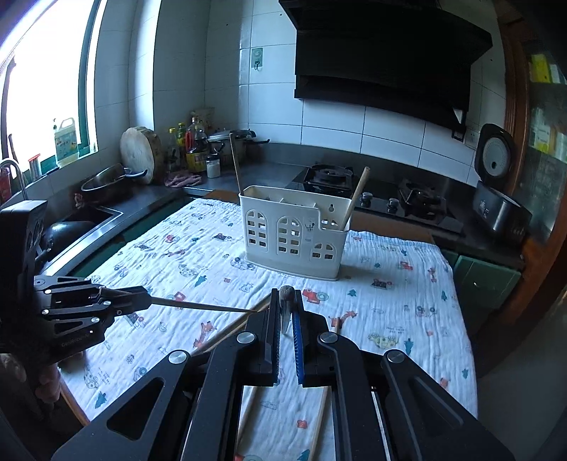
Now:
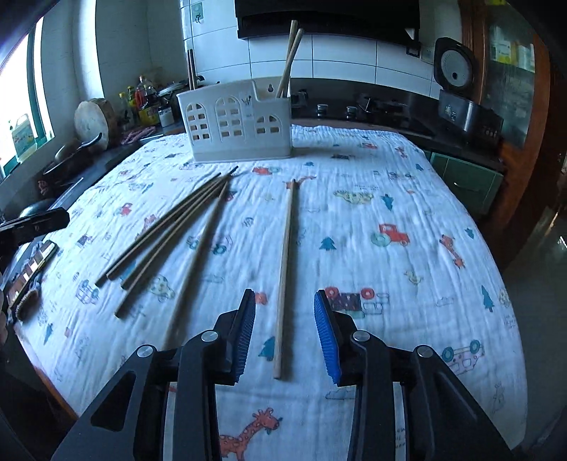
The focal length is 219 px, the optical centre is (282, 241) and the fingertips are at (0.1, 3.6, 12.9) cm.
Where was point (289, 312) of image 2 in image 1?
[321, 435]
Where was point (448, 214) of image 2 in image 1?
[454, 355]
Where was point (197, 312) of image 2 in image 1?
[257, 429]
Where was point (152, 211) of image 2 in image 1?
[208, 317]
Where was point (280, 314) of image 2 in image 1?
[315, 435]
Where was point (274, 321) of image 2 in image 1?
[311, 440]
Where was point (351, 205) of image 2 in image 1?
[379, 350]
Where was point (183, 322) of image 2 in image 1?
[248, 431]
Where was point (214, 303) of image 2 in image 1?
[270, 423]
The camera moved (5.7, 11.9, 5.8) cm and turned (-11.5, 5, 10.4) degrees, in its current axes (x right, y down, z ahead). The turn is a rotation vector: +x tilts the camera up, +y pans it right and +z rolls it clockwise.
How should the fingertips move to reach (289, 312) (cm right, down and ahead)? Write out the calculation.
Match in image 1: (321, 435)
Lens distortion: too large to triangulate
Depth ≈ 15.8 cm
Right of the camera ≈ 0.5 cm
Down from the camera ≈ 5.3 cm
From the fingertips = (right, down, depth) - fingertips = (0.5, 5.3, 15.8) - (0.1, 3.6, 12.9) = (0.4, 1.7, 2.9) cm
Between the fingers? no
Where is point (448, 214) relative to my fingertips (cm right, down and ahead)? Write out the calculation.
Match in image 1: (454, 355)
Lens distortion: too large to triangulate
Depth ≈ 23.1 cm
Right of the camera ≈ 22.5 cm
Down from the camera ≈ -3.7 cm
From the fingertips = (right, down, depth) - fingertips = (22.5, -3.7, 23.1) - (0.1, 3.6, 12.9) = (22.4, -7.3, 10.2) cm
Between the fingers? no
